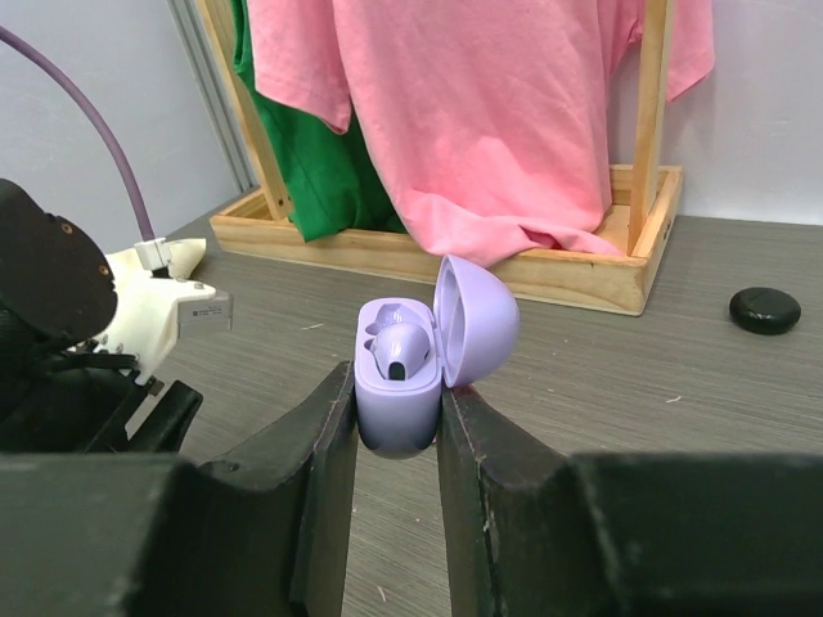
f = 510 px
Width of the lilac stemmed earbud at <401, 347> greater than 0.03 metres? No.
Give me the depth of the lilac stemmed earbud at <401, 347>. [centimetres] It's 11.5 centimetres away.
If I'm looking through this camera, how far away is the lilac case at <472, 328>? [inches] Close to 4.2 inches.
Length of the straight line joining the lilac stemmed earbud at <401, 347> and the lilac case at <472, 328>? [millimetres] Just about 17 millimetres.
